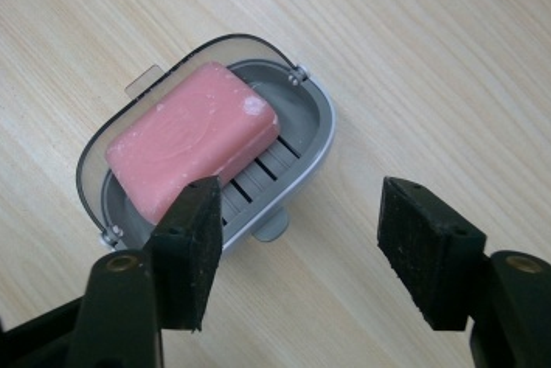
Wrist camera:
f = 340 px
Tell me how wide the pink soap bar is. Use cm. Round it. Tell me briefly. Measured across, the pink soap bar comes to 5 centimetres.
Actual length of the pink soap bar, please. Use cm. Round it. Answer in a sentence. Physically, the pink soap bar is about 8 centimetres in length.
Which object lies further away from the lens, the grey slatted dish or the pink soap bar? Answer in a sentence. Between the grey slatted dish and the pink soap bar, the one lying at greater depth is the grey slatted dish.
